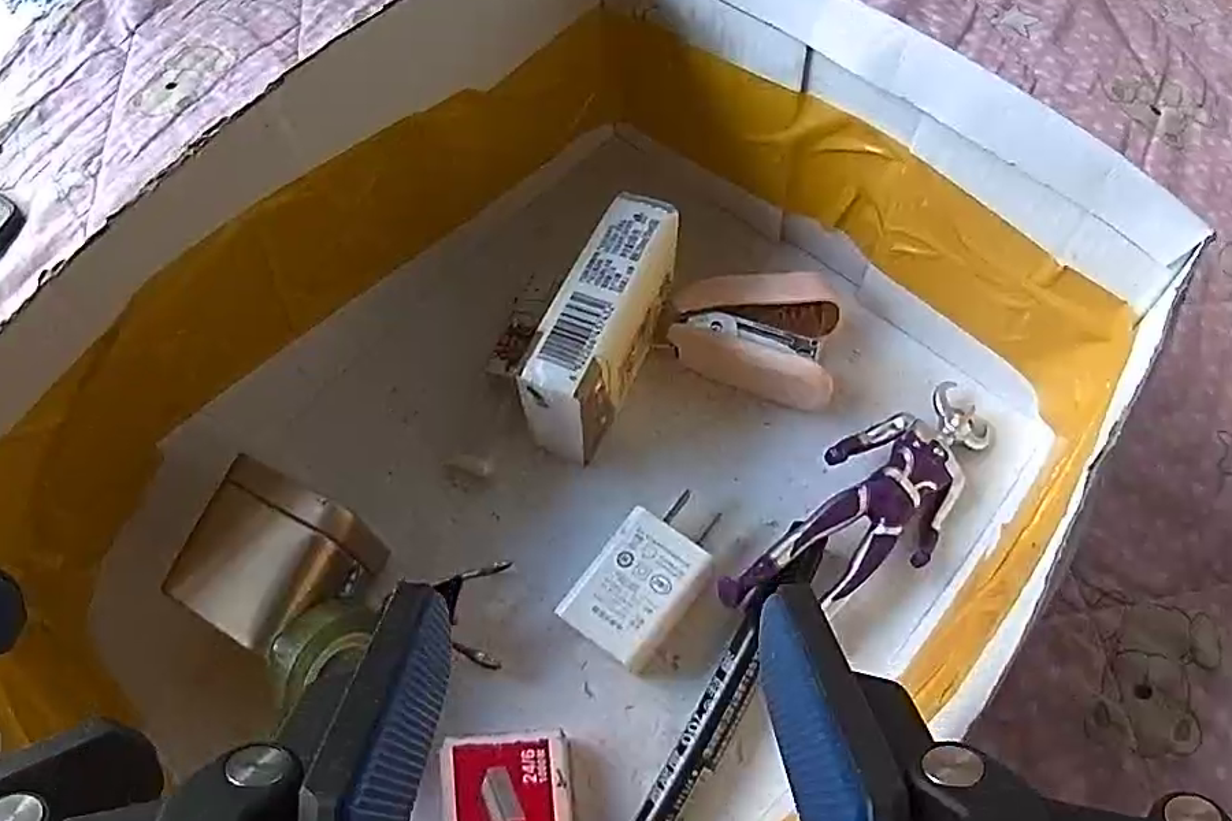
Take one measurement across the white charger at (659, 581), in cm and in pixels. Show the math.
Actual size ≈ 3.1 cm
Endpoints: (608, 541), (690, 606)
Apparent size = √((690 − 608)² + (606 − 541)²) = 105 px
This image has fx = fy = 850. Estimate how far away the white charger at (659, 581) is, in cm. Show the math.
Depth = focal length × actual size ÷ apparent size = 850 × 3.1 ÷ 105 = 25.1 cm
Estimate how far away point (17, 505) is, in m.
0.214
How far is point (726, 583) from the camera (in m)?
0.246
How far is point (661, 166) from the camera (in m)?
0.330
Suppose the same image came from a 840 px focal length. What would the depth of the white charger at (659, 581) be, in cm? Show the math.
Depth = focal length × actual size ÷ apparent size = 840 × 3.1 ÷ 105 = 24.8 cm
